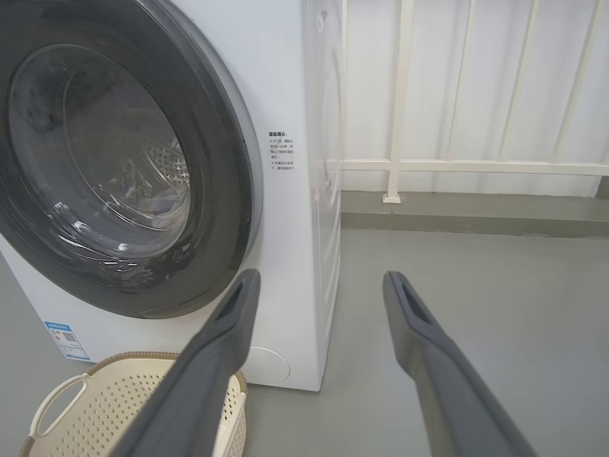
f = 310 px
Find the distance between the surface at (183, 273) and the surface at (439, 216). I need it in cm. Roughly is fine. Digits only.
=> 91
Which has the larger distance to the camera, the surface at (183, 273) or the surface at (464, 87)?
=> surface at (464, 87)
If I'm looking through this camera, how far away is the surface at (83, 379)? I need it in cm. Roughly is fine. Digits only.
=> 49
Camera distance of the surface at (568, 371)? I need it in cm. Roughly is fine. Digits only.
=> 57
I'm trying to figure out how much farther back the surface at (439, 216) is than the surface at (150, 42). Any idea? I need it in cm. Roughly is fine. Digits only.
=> 75
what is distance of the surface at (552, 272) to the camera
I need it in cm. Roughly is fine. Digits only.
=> 87
